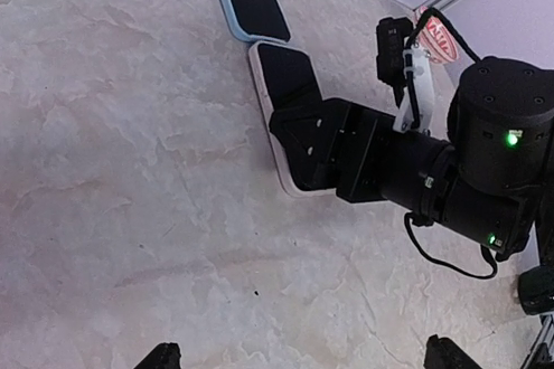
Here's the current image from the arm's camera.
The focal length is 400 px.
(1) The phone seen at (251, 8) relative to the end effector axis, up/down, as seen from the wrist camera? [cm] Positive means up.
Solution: 7
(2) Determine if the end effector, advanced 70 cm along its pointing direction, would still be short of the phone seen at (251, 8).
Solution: no
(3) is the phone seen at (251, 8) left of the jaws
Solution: yes
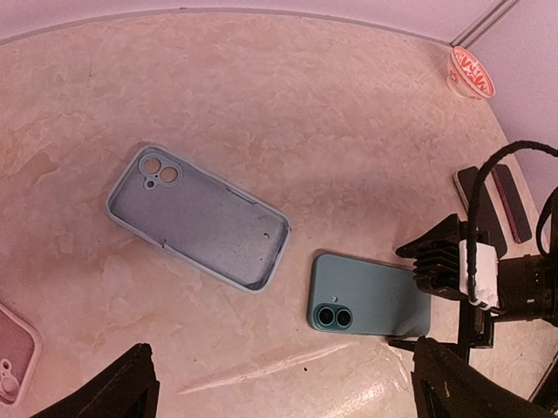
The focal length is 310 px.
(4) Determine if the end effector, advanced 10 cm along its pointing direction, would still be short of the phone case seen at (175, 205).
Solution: yes
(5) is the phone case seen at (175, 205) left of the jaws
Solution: yes
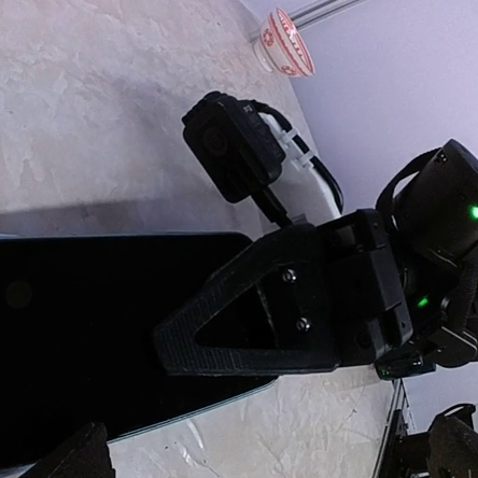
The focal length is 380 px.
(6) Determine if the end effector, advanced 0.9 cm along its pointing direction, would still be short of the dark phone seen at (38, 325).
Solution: yes
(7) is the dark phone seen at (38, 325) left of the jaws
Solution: yes
